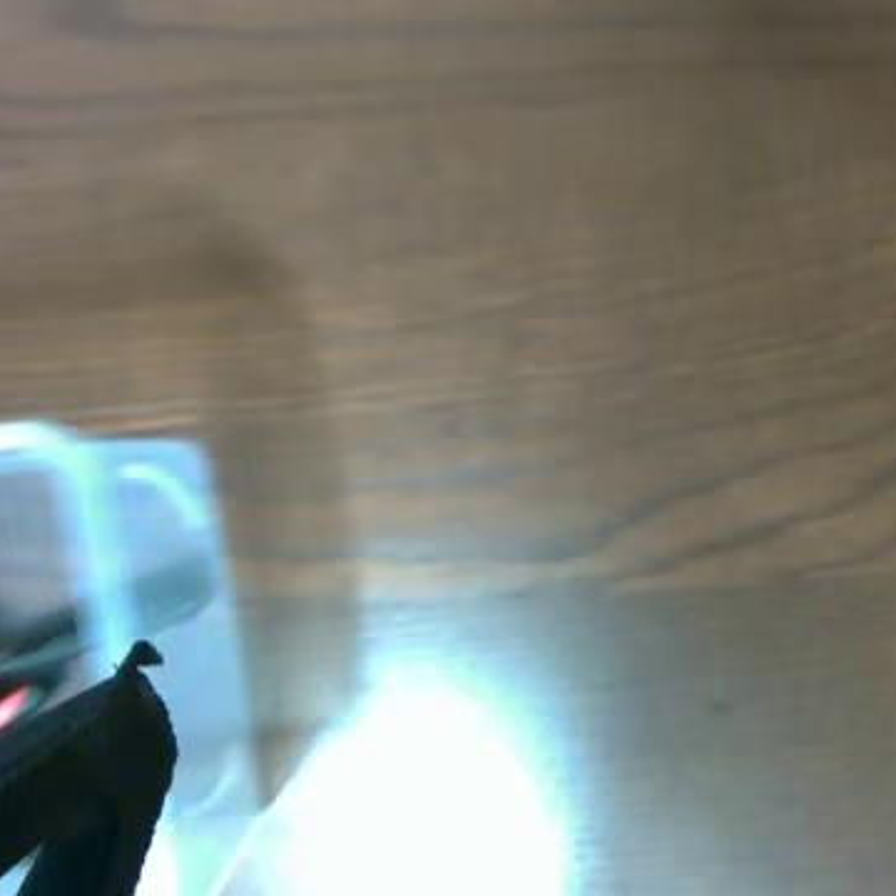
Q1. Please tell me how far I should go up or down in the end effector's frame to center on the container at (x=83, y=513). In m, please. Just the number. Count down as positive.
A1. 0.091

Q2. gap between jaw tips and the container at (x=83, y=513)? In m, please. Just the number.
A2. 0.301

